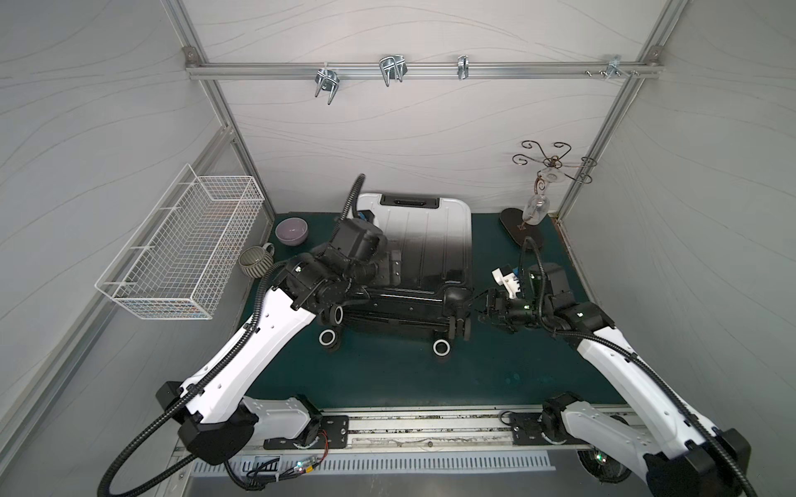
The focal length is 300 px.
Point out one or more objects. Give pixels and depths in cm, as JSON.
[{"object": "clear wine glass", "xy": [537, 208], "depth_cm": 100.3}, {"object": "aluminium cross rail", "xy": [194, 71], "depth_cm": 78.8}, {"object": "small metal hook clamp", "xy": [463, 71], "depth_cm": 79.6}, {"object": "metal bracket clamp", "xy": [615, 67], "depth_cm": 78.3}, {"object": "black metal hook stand", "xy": [525, 235], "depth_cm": 116.8}]
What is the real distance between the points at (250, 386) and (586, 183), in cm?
120.9
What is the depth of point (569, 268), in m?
1.107
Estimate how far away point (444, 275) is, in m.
0.789
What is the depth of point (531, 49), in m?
0.818
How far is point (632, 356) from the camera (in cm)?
47.2
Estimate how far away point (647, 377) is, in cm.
45.7
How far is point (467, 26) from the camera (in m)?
0.762
